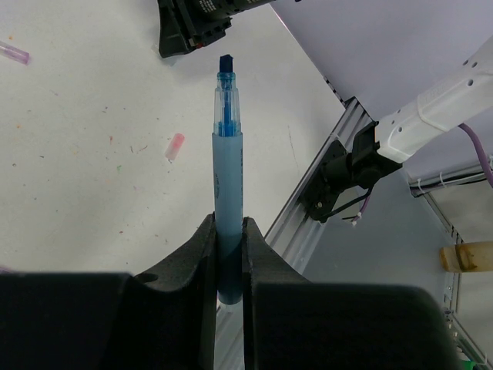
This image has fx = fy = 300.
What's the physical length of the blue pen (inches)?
About 3.7 inches, I think.
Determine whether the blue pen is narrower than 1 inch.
yes
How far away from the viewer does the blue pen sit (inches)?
Close to 4.0 inches.
